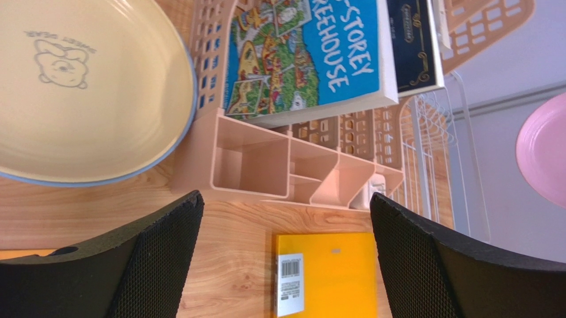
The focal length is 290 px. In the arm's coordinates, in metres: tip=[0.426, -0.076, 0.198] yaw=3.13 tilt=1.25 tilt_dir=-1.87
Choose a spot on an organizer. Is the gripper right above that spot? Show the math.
Organizer: pixel (242, 161)
Spot straight below the gripper: (163, 216)
Offset right in the picture ≈ 0.084 m
Offset up in the picture ≈ 0.072 m
Picture right, in the arm's axes = (cos(yaw), sin(yaw)) = (cos(3.13), sin(3.13)) = (-1.000, 0.012)
Picture up, in the arm's axes = (-sin(yaw), cos(yaw)) = (-0.012, -1.000)
Move = offset right × picture right + offset up × picture up = 0.084 × (-1.000, 0.012) + 0.072 × (-0.012, -1.000) = (-0.085, -0.071) m
New position = tip + move = (0.426, -0.076) + (-0.085, -0.071) = (0.341, -0.147) m
Distance to move = √((-0.085)² + (-0.071)²) = 0.111 m
Lined up (within 0.02 m)? 0.111 ≥ 0.02, so no
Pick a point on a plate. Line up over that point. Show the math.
Plate: pixel (99, 80)
Spot straight below the gripper: (163, 216)
Offset right in the picture ≈ -0.076 m
Offset up in the picture ≈ 0.120 m
Picture right, in the arm's axes = (cos(yaw), sin(yaw)) = (cos(3.13), sin(3.13)) = (-1.000, 0.012)
Picture up, in the arm's axes = (-sin(yaw), cos(yaw)) = (-0.012, -1.000)
Move = offset right × picture right + offset up × picture up = -0.076 × (-1.000, 0.012) + 0.120 × (-0.012, -1.000) = (0.075, -0.121) m
New position = tip + move = (0.426, -0.076) + (0.075, -0.121) = (0.501, -0.197) m
Distance to move = √(0.075² + (-0.121)²) = 0.142 m
Lined up before moving (within 0.02 m)? 0.142 ≥ 0.02, so no
